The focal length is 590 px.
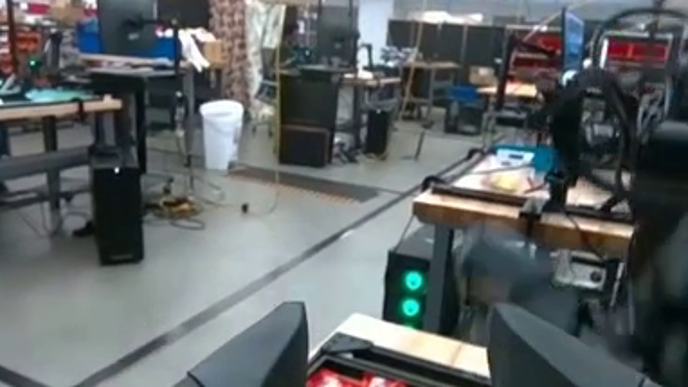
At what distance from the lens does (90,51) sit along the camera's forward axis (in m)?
4.522

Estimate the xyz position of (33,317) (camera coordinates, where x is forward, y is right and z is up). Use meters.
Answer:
(2.785, -1.500, -0.601)

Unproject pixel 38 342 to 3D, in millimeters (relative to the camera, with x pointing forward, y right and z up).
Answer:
(2561, -1359, -667)

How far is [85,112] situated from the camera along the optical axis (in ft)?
11.762

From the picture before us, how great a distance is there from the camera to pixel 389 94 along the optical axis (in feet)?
20.841

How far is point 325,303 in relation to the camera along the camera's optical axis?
3.155 m

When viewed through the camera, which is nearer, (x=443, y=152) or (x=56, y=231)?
(x=56, y=231)

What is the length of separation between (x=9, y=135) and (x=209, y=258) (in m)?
1.614

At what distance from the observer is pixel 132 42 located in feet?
14.986

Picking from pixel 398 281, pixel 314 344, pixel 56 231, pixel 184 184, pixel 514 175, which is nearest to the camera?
pixel 514 175

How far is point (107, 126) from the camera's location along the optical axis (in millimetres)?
3914

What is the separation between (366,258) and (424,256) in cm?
154.2

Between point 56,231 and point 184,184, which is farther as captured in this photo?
point 184,184

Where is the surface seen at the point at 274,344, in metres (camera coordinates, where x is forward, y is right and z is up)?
(0.084, -0.010, -0.022)

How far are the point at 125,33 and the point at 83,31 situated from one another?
30.4 cm

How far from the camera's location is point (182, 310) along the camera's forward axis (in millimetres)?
2967

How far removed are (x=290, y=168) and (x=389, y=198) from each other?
1.326m

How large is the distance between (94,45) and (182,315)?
8.587 ft

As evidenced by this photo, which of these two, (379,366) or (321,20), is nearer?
(379,366)

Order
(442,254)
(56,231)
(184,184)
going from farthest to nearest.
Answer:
1. (184,184)
2. (56,231)
3. (442,254)

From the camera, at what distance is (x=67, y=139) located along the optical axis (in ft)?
13.802

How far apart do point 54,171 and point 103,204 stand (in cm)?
59.9

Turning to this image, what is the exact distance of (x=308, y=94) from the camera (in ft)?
19.594
